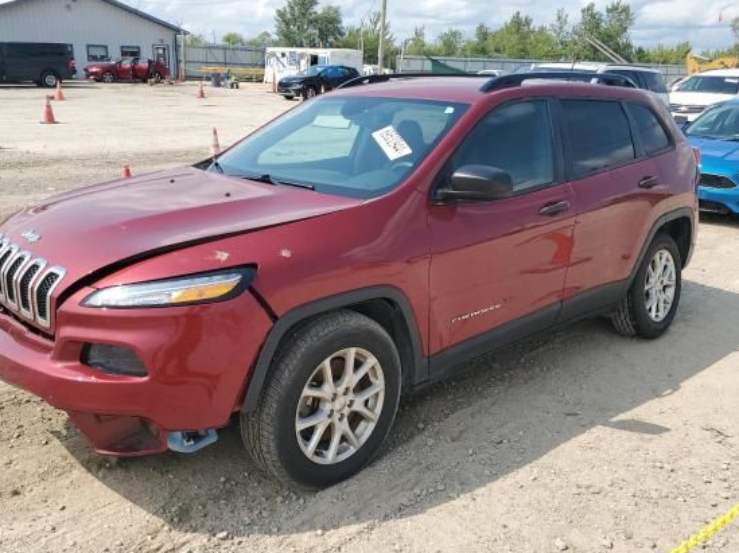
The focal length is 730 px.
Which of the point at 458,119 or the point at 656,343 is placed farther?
the point at 656,343

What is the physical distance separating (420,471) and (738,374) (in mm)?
2522

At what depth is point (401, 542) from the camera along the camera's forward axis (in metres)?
2.95

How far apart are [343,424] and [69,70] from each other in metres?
39.0

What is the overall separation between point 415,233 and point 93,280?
142 centimetres

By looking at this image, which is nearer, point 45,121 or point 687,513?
point 687,513

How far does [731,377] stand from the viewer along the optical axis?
4.70 meters

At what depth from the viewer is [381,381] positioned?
3339 millimetres

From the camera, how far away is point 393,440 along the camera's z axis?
372 cm

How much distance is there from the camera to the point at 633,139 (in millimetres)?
4920

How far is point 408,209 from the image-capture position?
11.1 ft

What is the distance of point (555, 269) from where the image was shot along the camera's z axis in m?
4.17

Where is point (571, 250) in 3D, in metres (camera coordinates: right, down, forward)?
(1.17, -0.15, 4.26)

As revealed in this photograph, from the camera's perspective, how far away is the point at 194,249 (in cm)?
284

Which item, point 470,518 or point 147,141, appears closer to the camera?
point 470,518

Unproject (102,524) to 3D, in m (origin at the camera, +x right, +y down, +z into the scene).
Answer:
(-1.09, 1.01, 2.97)

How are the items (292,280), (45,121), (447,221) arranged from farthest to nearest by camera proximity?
1. (45,121)
2. (447,221)
3. (292,280)

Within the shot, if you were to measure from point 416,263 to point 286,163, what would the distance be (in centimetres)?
112

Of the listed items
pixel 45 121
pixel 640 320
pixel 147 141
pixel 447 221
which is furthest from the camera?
pixel 45 121

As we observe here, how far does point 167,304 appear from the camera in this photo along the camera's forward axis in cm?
268

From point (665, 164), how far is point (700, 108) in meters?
14.2

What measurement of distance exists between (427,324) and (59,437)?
1.89 metres

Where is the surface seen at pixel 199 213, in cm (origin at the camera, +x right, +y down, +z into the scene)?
(-74, -28, 318)
